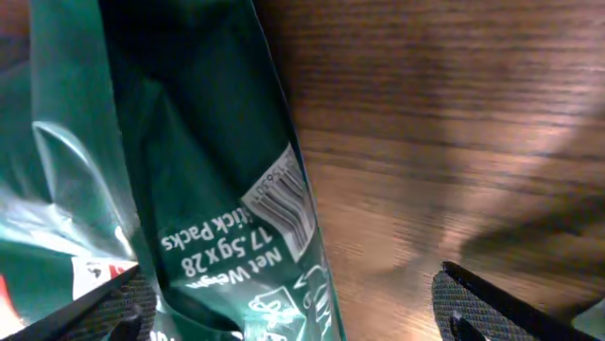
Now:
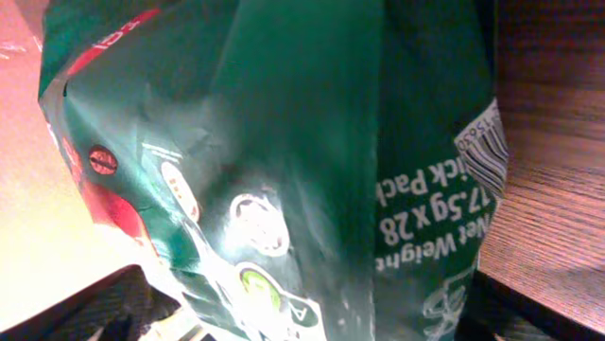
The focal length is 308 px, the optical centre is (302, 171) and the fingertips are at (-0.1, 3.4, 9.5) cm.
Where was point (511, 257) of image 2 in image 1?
[351, 266]
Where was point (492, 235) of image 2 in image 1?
[335, 251]
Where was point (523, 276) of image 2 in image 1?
[362, 280]
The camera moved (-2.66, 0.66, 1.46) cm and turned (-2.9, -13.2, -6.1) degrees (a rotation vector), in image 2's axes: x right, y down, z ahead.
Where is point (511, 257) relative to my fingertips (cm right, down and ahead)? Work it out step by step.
Same point in image 1: (351, 266)
Lens distortion: small
Without the rotation = (351, 266) rotated by (2.9, 13.2, 6.1) degrees = (416, 263)
Parallax in x = 416 − 511 = -95 px
Pixels from centre = 416 − 302 = 114 px
Depth = (focal length × move right − pixels from centre × move ahead) / parallax = (308 × (-2.66) − 114 × 1.46) / (-95) = (-819.28 − 166.44) / (-95) = -985.72 / (-95) = 10.4 cm
Right of the camera = (x − centre x) × depth / focal length = (511 − 302) × 10.4 / 308 = 7.1 cm
Down from the camera = (y − centre y) × depth / focal length = (257 − 171) × 10.4 / 308 = 2.9 cm
From the fingertips = (right, down, depth) − fingertips = (7.1, 2.9, 10.4) − (-0.1, 3.4, 9.5) = (7.2, -0.5, 0.9) cm
Would the fingertips close on that exact spot? no
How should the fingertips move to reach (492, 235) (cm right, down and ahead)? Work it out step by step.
Same point in image 1: (335, 251)
Lens distortion: small
Without the rotation = (335, 251) rotated by (2.9, 13.2, 6.1) degrees = (400, 245)
Parallax in x = 400 − 492 = -92 px
Pixels from centre = 400 − 302 = 98 px
Depth = (focal length × move right − pixels from centre × move ahead) / parallax = (308 × (-2.66) − 98 × 1.46) / (-92) = (-819.28 − 143.08) / (-92) = -962.36 / (-92) = 10.5 cm
Right of the camera = (x − centre x) × depth / focal length = (492 − 302) × 10.5 / 308 = 6.5 cm
Down from the camera = (y − centre y) × depth / focal length = (235 − 171) × 10.5 / 308 = 2.2 cm
From the fingertips = (right, down, depth) − fingertips = (6.5, 2.2, 10.5) − (-0.1, 3.4, 9.5) = (6.6, -1.2, 1.0) cm
Would the fingertips close on that exact spot? no
